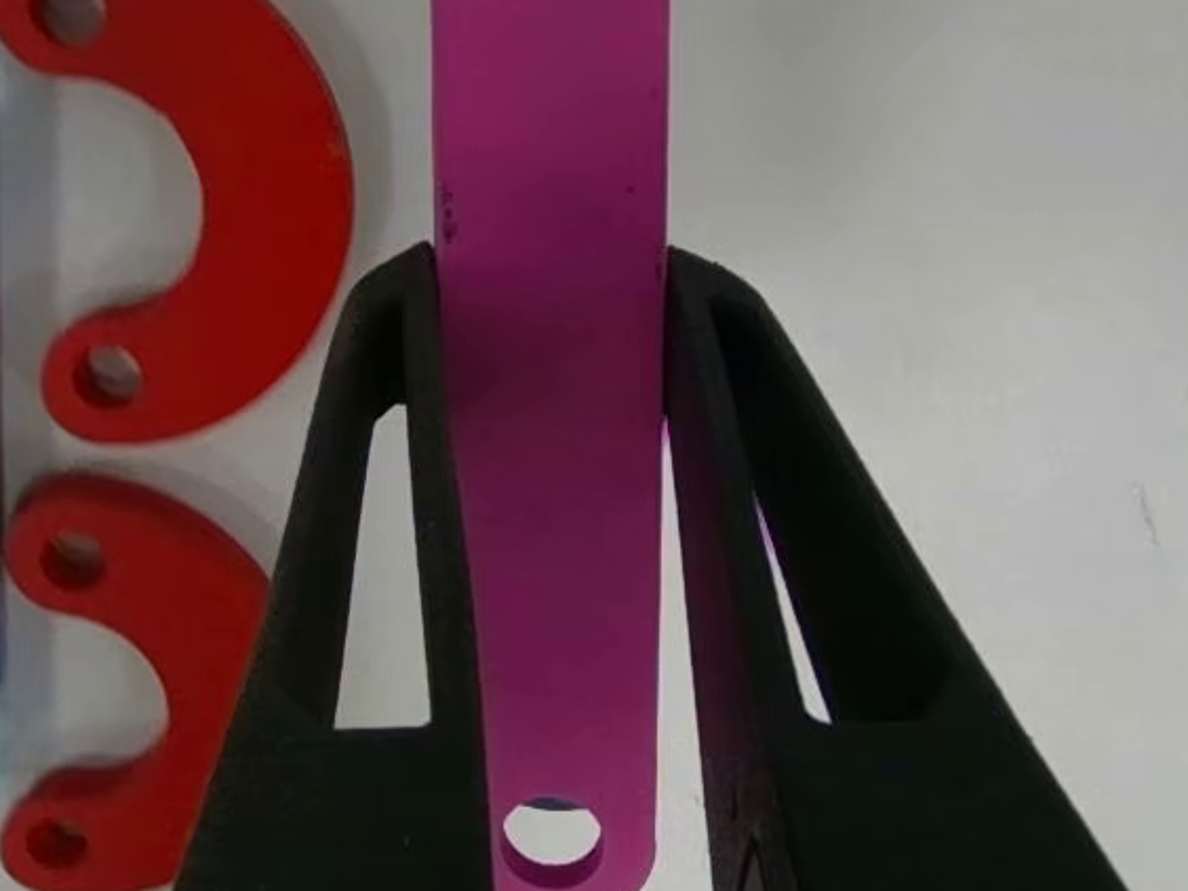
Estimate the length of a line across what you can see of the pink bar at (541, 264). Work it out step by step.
True size: about 2.1 cm
Endpoints: (437, 264), (666, 264)
Size in the image = 666 - 437 = 229 px
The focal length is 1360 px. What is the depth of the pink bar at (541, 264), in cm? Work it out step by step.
Depth = focal length * true size / size in the image = 1360 * 2.1 / 229 = 12.5 cm
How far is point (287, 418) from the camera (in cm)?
20.1
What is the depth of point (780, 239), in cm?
19.3
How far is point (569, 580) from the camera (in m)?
0.132
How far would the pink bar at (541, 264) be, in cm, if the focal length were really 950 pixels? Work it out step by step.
Depth = focal length * true size / size in the image = 950 * 2.1 / 229 = 8.7 cm
